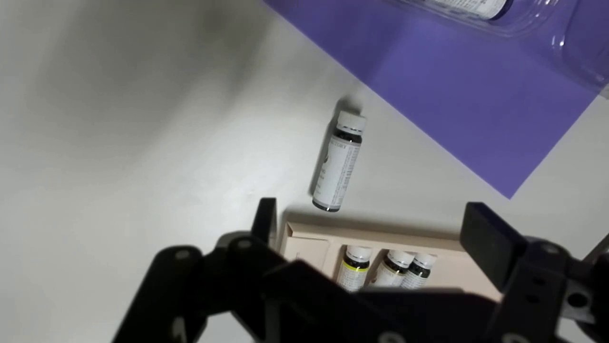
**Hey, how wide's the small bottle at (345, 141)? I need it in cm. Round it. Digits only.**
2

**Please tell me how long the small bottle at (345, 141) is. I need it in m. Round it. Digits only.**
0.08

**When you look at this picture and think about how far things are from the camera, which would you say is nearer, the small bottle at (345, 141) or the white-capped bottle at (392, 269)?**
small bottle

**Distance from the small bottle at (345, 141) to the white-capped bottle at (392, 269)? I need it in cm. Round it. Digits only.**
13

